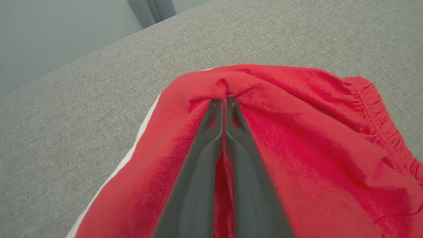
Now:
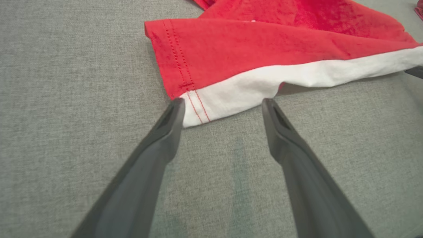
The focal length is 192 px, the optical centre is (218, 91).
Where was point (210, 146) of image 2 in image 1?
out of view
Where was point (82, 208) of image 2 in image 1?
out of view
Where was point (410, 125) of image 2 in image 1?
out of view
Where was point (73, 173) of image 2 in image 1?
out of view
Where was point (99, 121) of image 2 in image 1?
out of view
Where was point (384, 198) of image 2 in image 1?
out of view
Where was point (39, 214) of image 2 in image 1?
out of view
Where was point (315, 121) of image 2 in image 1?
out of view
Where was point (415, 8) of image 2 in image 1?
out of view
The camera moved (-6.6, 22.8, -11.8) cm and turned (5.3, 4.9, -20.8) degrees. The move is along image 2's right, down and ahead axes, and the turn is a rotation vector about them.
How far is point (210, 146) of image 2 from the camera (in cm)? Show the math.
Same point in image 1: out of view, so can't triangulate
Depth: about 13.3 cm
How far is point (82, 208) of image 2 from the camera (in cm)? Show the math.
Same point in image 1: out of view, so can't triangulate
Depth: about 10.2 cm
